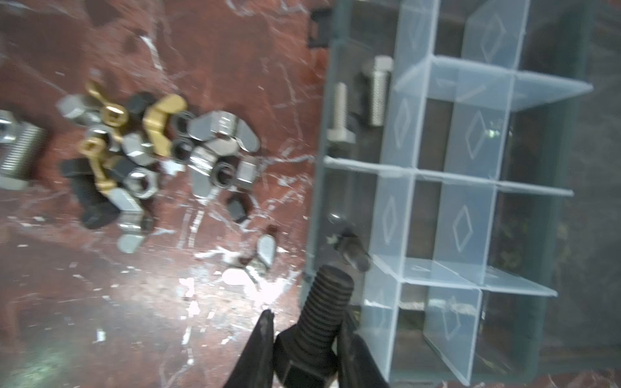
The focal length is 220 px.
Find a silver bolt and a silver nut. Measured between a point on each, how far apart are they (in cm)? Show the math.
Silver bolt: pixel (378, 68), depth: about 18.0 cm
Silver nut: pixel (141, 181), depth: about 18.6 cm
Offset in the image plane: about 21.8 cm
Depth offset = 18.6 - 18.0 = 0.6 cm
Straight-line distance = sqrt(offset in the image plane^2 + depth offset^2) = sqrt(21.8^2 + 0.6^2) = 21.8 cm
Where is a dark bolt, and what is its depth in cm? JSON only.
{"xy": [305, 357], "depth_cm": 8.0}
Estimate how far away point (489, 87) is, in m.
0.17
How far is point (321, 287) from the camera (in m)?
0.08
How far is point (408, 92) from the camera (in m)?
0.17
